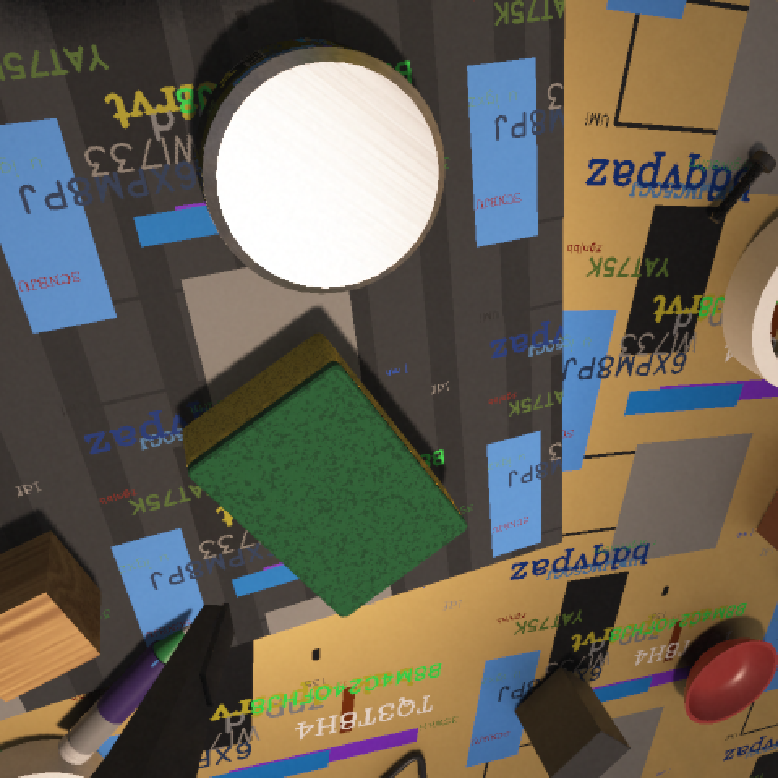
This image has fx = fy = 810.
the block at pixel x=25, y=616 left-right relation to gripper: left
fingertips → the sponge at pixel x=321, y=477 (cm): 20.8
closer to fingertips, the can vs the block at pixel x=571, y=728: can
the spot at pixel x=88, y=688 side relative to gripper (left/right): left
